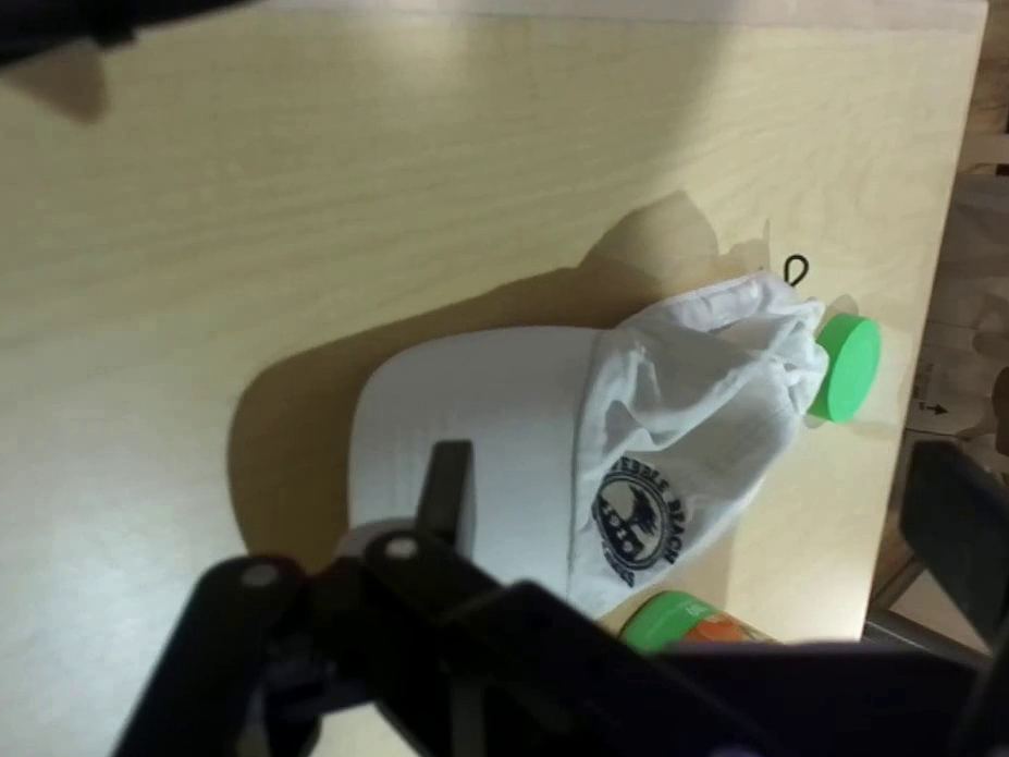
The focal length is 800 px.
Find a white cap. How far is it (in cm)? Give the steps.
Position in the image: (629, 423)
Edge pixels: (568, 328), (623, 598)
Size in the image = √((623 − 568)² + (598 − 328)²) = 276 px
Actual size ≈ 9.9 cm
Distance from the camera = focal length × actual size / size in the image = 800 × 9.9 / 276 = 28.7 cm
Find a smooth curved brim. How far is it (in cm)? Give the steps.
Position in the image: (489, 388)
Edge pixels: (351, 433), (574, 462)
Size in the image = √((574 − 351)² + (462 − 433)²) = 225 px
Actual size ≈ 7.3 cm
Distance from the camera = focal length × actual size / size in the image = 800 × 7.3 / 225 = 26.0 cm
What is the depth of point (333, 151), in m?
0.225
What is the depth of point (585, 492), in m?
0.263
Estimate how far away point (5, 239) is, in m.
0.175
